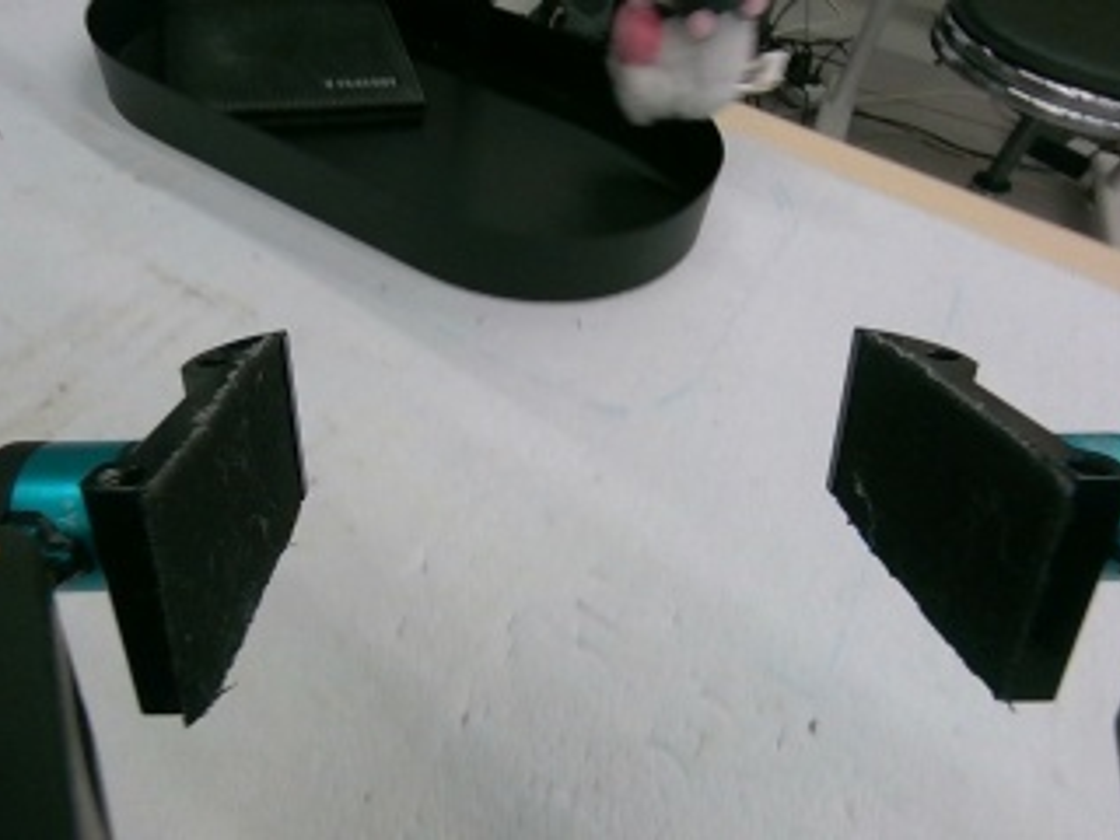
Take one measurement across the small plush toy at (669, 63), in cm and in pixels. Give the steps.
Actual span: about 5.4 cm
Edge pixels: (610, 63), (750, 63)
Span in pixels = 750 - 610 = 140 px
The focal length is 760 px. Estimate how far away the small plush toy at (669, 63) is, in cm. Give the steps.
Distance = focal length * actual span / span in pixels = 760 * 5.4 / 140 = 29.3 cm
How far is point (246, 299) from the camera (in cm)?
26.7
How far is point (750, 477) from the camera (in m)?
0.238
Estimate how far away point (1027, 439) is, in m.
0.080
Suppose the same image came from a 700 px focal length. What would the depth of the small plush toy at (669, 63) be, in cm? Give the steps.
Distance = focal length * actual span / span in pixels = 700 * 5.4 / 140 = 27.0 cm
